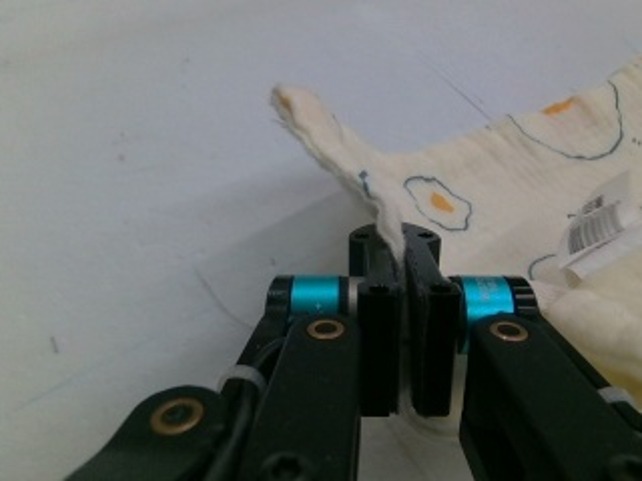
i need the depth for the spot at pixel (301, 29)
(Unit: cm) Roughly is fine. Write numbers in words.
Twenty-two centimetres

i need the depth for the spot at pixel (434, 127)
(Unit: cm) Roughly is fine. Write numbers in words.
Nineteen centimetres

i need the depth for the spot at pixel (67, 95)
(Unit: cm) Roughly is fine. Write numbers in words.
Eighteen centimetres

